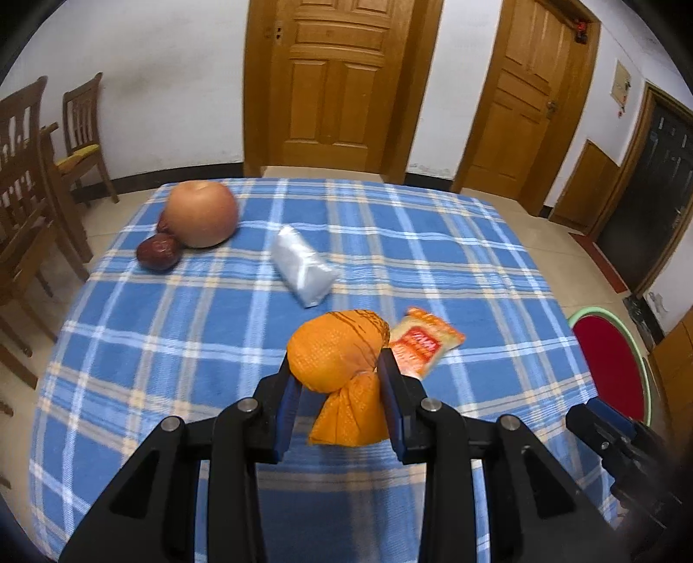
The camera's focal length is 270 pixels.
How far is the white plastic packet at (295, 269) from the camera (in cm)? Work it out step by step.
Real size ≈ 3.4 cm
Edges: (284, 281), (315, 250)
Size in pixels = sqrt((315 - 284)^2 + (281 - 250)^2) = 44 px
Depth = focal length * real size / size in pixels = 270 * 3.4 / 44 = 20.9 cm
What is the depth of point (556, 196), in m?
1.648
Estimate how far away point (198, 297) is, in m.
0.198
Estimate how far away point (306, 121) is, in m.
1.412
